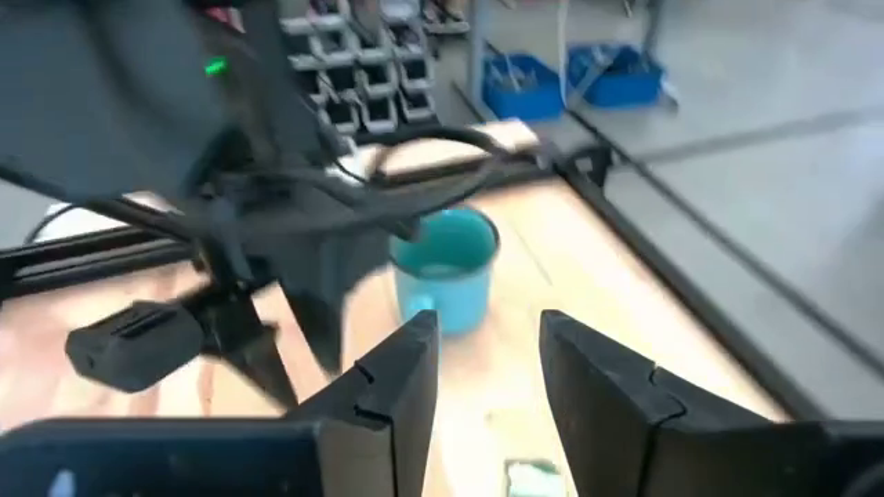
### How far is the teal mug at pixel [444, 261] from where the fingertips are? A rough figure will do. Write numbers in words.
three hundred seventy-seven millimetres

